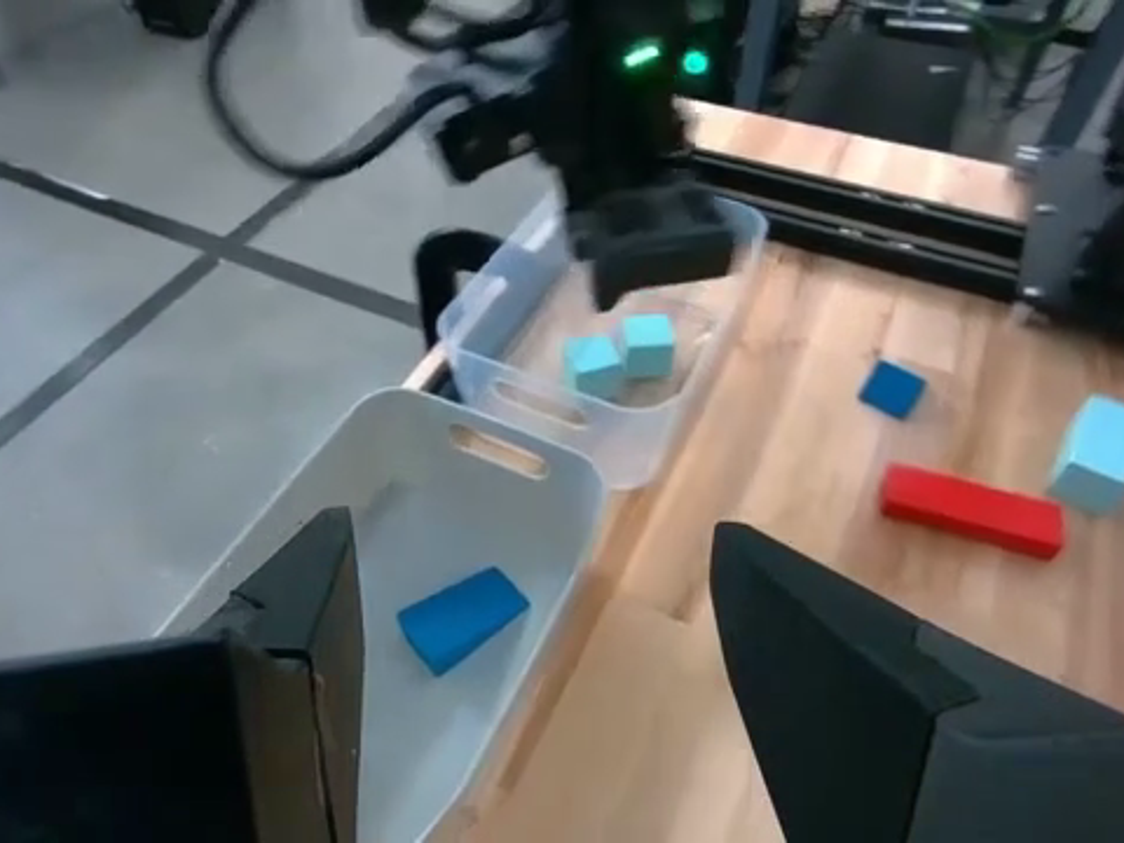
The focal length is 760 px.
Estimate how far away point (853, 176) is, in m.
0.631
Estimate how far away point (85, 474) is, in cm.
152.9
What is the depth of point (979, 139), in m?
2.084
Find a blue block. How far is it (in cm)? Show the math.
Location: (462, 614)
Opposite edges: (444, 588), (483, 643)
Apparent size = sqrt((483 - 444)**2 + (643 - 588)**2) = 67 px
Physical size ~ 3.4 cm
Depth = focal length * physical size / apparent size = 760 * 3.4 / 67 = 38.6 cm
